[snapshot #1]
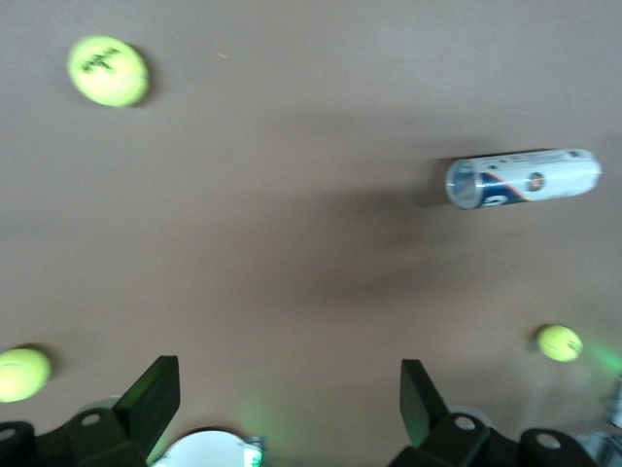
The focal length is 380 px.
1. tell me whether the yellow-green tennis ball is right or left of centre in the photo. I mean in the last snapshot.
left
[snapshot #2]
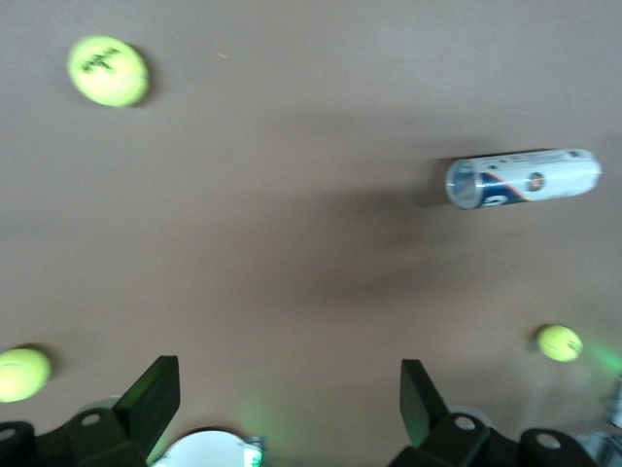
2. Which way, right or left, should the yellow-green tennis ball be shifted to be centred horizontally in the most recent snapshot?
right
